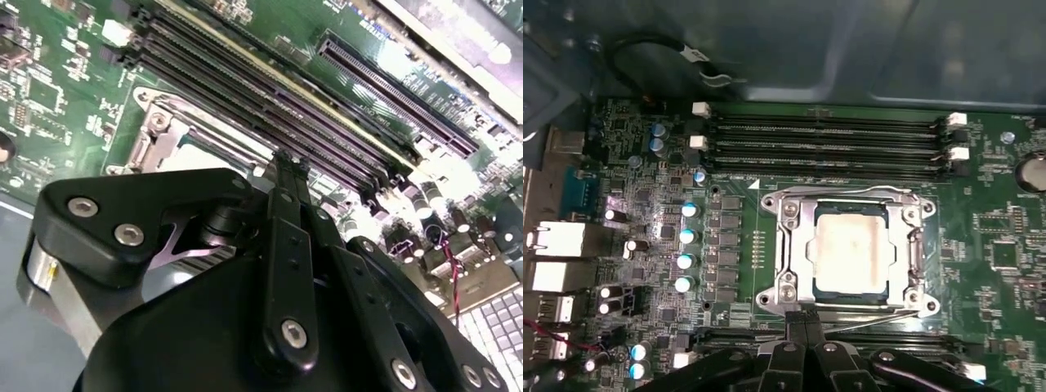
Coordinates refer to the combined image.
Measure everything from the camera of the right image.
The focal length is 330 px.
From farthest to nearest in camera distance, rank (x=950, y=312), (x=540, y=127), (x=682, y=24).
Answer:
(x=950, y=312)
(x=540, y=127)
(x=682, y=24)

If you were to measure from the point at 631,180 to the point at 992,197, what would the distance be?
216mm

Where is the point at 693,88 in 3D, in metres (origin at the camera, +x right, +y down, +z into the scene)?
(-0.053, -0.065, 0.191)

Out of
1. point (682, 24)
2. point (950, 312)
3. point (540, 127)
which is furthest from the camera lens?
point (950, 312)

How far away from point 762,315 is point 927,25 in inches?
6.35

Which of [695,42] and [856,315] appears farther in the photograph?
[856,315]

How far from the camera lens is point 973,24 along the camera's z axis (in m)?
0.131

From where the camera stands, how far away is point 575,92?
0.148 metres

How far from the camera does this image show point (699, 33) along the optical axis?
0.147m

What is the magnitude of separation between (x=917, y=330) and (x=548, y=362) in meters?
0.195

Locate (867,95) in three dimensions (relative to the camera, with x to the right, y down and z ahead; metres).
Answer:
(0.051, -0.062, 0.192)

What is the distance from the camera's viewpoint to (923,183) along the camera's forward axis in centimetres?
19.4

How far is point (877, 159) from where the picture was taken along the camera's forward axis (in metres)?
0.194

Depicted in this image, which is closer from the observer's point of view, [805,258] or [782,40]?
[782,40]

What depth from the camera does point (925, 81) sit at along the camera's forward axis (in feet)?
0.575

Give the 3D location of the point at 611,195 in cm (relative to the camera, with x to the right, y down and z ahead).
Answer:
(-10.1, -0.2, 19.0)

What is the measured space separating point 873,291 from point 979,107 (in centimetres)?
13.2

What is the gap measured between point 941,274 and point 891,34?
13.1 centimetres

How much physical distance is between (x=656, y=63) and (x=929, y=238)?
0.178m

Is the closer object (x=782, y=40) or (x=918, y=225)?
(x=782, y=40)

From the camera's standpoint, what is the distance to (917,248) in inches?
7.17

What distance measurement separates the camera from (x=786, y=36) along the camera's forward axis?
14.7 cm

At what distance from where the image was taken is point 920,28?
135 mm
